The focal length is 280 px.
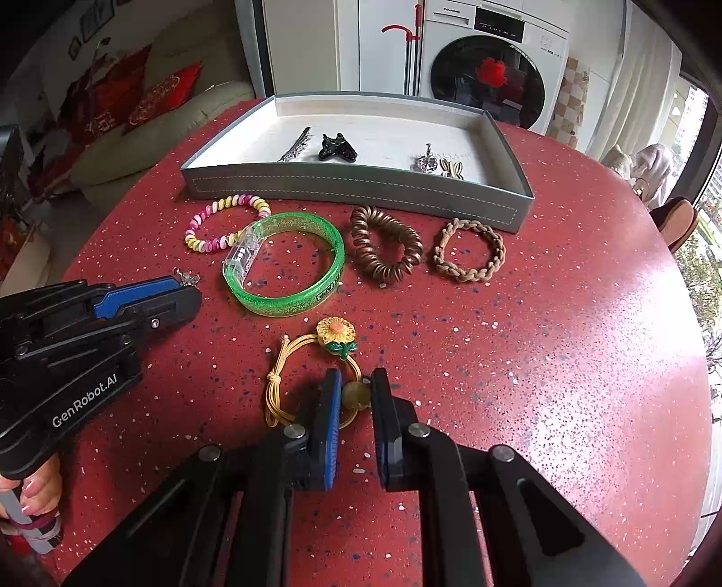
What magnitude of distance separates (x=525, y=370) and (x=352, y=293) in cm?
10.9

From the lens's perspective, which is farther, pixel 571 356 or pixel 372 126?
pixel 372 126

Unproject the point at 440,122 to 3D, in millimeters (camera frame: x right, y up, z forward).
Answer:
(113, 241, 288)

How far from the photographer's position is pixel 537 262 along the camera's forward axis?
0.170 metres

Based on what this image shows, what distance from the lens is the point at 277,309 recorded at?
5.66 inches

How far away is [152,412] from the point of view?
12.2 cm

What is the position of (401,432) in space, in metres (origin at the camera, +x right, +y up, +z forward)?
(0.014, -0.036, 0.075)

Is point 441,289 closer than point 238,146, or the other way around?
point 441,289

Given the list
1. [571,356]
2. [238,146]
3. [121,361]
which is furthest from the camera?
[238,146]

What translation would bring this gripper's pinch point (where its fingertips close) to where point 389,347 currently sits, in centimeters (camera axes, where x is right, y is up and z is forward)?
(1.7, 1.7, 1.3)

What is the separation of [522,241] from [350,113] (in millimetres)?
277

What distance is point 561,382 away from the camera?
0.411ft

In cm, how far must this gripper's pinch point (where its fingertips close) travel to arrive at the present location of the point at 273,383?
4.1

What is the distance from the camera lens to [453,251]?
17.4cm

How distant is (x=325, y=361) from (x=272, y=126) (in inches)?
12.80

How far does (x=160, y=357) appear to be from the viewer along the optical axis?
0.458 ft

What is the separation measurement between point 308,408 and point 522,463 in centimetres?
6.8

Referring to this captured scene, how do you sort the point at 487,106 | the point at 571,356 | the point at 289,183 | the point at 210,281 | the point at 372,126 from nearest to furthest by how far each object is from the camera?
the point at 571,356
the point at 210,281
the point at 289,183
the point at 372,126
the point at 487,106

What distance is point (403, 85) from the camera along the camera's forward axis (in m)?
0.905

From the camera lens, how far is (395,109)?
0.288 m

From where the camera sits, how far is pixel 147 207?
0.752 feet

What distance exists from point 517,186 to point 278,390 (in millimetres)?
226

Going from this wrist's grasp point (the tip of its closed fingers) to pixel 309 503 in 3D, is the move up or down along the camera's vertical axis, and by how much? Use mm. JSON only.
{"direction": "down", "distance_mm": 52}

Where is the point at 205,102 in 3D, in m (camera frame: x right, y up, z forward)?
(-0.492, 0.685, 0.631)

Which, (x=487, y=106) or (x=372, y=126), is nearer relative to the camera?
(x=372, y=126)

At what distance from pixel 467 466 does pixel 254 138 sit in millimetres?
364

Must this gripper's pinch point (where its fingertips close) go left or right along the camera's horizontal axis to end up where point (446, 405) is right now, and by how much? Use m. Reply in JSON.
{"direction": "right", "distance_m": 0.045}
